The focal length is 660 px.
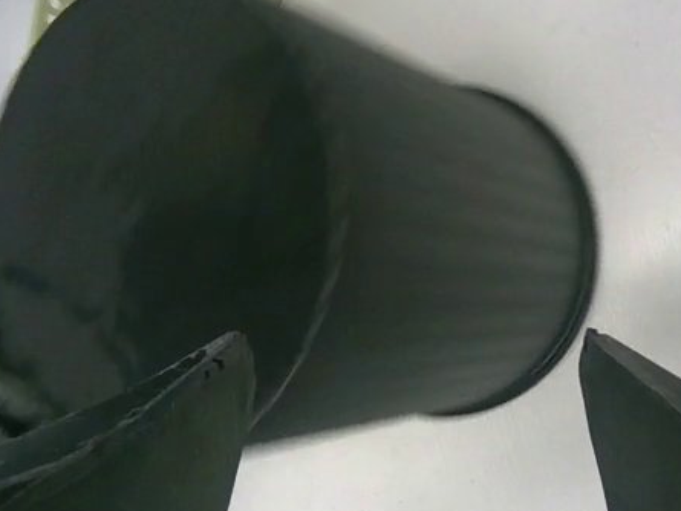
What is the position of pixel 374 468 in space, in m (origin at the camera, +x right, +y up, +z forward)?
(0.026, -0.160, 0.496)

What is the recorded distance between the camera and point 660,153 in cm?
40.0

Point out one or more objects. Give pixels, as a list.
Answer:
- bin (384, 248)

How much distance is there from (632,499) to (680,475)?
2.3cm

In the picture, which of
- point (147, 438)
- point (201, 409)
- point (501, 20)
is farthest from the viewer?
point (501, 20)

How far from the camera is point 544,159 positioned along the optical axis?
0.40 metres

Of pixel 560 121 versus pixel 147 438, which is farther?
pixel 560 121

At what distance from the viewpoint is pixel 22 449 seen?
0.09 metres

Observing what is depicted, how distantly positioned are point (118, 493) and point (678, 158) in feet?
1.32

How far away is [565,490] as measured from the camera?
0.42 meters

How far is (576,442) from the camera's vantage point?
41.8cm

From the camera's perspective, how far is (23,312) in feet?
1.03

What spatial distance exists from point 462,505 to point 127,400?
0.40 meters

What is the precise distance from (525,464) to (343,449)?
0.14 m

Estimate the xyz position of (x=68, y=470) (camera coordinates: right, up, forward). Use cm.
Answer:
(-3.0, -2.4, 7.7)

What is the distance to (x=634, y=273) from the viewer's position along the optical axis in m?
0.40

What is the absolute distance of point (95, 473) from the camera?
0.08m

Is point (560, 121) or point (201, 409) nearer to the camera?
point (201, 409)
